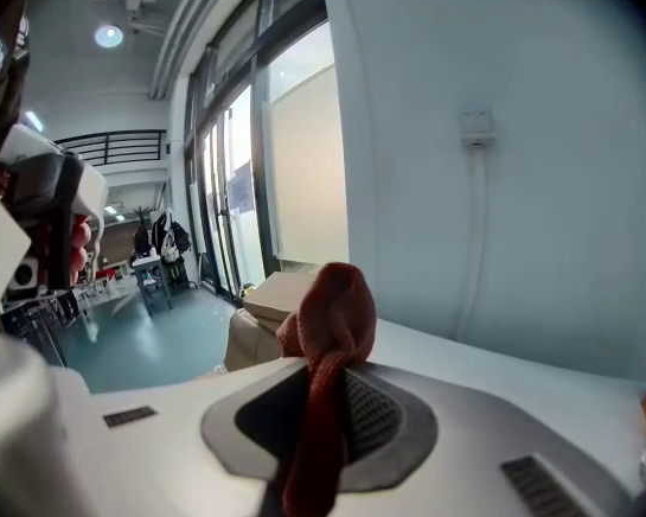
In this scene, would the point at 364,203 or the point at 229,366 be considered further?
the point at 229,366

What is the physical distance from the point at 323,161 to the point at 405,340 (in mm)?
946

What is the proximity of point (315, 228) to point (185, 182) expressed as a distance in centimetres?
332.6

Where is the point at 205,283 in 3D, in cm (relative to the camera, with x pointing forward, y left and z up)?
(285.3, 212.2, -43.8)

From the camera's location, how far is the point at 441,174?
0.369 m

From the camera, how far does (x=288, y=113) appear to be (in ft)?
3.349

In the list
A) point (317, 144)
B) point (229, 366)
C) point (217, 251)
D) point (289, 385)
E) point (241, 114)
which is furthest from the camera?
point (217, 251)

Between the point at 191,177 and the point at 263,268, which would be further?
the point at 191,177

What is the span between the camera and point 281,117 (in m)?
1.069

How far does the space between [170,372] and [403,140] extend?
82.38 inches

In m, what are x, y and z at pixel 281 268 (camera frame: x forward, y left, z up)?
(1.420, 0.336, -0.080)

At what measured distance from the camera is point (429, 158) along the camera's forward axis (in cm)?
37.6

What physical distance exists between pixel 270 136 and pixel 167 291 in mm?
2498

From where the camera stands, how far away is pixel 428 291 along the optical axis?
1.431 feet

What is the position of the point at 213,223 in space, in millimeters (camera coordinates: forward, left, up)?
(2121, 1429, 478)

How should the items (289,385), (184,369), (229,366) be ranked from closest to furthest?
(289,385) < (229,366) < (184,369)

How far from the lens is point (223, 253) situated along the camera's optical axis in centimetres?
193.7

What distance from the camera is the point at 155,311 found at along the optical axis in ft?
6.752

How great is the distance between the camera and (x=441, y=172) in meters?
0.368

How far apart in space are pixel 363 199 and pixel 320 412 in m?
0.500

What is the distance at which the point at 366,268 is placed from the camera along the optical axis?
528 millimetres

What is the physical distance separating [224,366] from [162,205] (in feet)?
14.735

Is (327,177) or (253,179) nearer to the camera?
(327,177)
